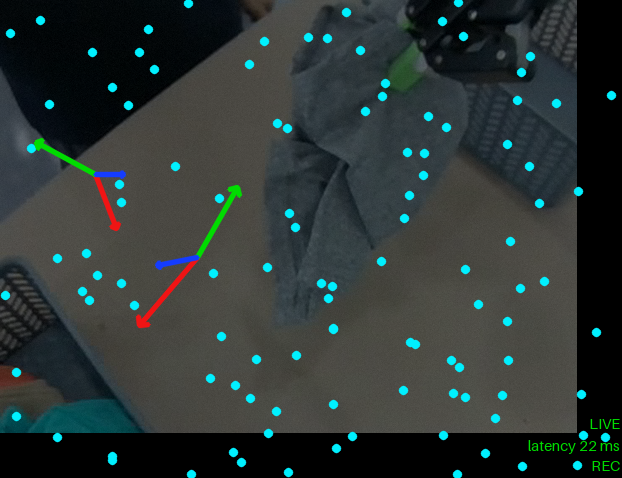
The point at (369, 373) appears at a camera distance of 550 mm.
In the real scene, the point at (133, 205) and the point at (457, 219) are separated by 346 mm, point to point.
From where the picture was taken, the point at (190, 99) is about 706 mm away.
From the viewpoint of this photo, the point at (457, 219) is 627 mm away.
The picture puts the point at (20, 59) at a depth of 653 mm.
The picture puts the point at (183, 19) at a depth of 726 mm.
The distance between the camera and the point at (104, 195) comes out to 647 mm.
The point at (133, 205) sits 640 mm from the camera.
